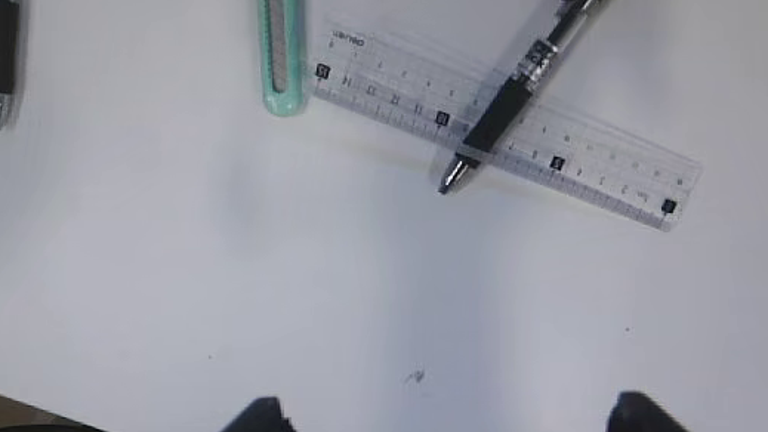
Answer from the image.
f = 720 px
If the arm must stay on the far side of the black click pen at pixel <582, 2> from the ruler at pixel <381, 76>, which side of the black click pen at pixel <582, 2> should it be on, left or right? right
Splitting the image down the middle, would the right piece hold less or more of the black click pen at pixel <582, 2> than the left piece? more
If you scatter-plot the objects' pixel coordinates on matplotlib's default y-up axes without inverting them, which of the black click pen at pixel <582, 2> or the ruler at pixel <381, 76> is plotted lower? the black click pen
